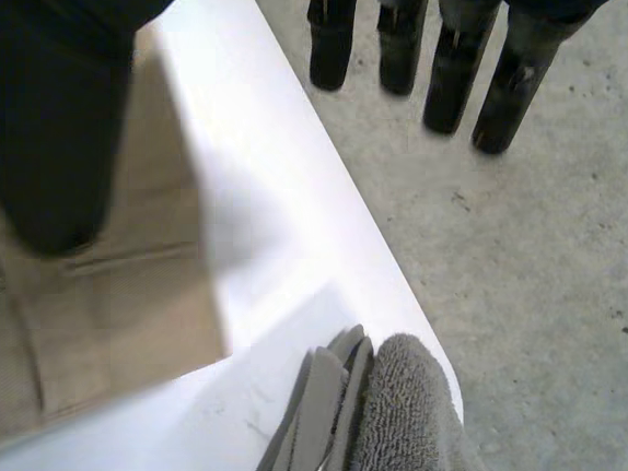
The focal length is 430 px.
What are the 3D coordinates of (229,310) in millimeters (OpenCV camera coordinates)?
(-44, 39, 224)

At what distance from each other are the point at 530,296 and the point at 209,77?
449 millimetres

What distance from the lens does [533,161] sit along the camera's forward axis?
49.1 centimetres

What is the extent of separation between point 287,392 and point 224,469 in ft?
0.20

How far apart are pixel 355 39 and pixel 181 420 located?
0.47m

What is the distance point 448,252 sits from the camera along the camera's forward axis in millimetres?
550

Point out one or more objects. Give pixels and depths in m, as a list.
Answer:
- folded grey terry towel [408,427]: 0.221 m

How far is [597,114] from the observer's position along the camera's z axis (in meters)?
0.46

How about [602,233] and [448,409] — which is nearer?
[448,409]

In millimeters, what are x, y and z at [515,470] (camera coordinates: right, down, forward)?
(285, 332, 599)

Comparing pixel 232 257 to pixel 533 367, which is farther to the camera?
pixel 533 367

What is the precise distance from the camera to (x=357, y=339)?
1.023 feet

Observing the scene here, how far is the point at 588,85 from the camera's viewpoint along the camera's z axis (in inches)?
17.94

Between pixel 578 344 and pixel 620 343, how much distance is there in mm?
45

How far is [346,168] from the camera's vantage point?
56.1 centimetres

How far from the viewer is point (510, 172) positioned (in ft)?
1.65

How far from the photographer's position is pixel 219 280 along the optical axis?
22.8 cm
